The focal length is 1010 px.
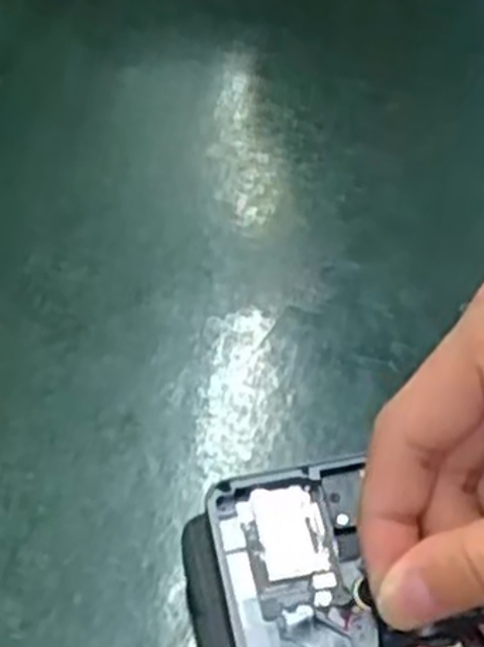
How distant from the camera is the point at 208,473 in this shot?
32.9 centimetres

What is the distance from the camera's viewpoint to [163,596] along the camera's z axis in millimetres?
301

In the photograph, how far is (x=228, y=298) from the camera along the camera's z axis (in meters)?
0.378

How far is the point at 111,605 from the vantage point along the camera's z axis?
300 millimetres

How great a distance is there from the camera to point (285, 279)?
380 mm

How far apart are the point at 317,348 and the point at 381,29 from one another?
0.214 m

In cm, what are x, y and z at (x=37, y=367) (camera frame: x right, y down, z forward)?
(-7.1, 1.5, 36.0)

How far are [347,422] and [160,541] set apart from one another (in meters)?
0.075

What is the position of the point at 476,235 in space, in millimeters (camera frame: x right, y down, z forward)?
(96, -36, 406)

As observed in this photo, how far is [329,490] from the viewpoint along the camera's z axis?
0.295m

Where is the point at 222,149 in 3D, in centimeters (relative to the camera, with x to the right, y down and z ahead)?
(-0.8, -7.5, 43.7)

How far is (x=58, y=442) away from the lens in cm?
34.0

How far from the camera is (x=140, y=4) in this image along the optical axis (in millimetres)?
520

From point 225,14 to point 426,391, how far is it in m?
0.322

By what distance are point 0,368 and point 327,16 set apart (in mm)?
267

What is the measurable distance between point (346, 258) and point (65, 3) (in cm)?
23.0

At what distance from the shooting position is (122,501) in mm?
324

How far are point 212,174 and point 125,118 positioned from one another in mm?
59
